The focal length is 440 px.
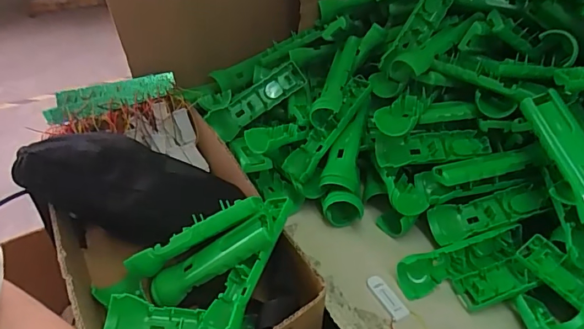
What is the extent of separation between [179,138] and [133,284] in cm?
23.8

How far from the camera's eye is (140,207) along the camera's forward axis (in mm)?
491

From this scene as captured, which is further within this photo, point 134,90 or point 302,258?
point 134,90

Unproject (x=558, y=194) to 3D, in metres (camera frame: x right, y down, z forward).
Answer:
(0.279, 0.031, 0.461)

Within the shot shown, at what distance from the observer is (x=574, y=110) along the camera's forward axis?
50.0 centimetres

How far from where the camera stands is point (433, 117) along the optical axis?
0.563 metres

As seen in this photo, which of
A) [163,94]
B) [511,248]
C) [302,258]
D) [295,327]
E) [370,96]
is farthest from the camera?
[163,94]

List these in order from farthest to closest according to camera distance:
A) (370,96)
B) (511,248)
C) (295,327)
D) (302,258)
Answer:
1. (370,96)
2. (511,248)
3. (302,258)
4. (295,327)

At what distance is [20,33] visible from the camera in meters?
1.791

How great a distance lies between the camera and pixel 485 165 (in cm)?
51.3

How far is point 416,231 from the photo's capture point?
0.560m

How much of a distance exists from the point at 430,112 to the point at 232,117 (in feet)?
0.901

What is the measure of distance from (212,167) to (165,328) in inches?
8.71

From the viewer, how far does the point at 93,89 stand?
1.998 feet

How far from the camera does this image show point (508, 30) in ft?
1.692

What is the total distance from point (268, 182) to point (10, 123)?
1323 mm

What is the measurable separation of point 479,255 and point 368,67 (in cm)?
29.5

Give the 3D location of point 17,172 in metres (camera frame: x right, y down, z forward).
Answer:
(-0.298, 0.009, 0.478)

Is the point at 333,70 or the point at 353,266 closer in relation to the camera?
the point at 353,266

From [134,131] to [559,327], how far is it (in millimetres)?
556

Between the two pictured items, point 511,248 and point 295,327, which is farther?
point 511,248

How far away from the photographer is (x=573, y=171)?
1.427 ft

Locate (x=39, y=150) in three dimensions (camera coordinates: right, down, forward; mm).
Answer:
(-278, -15, 485)
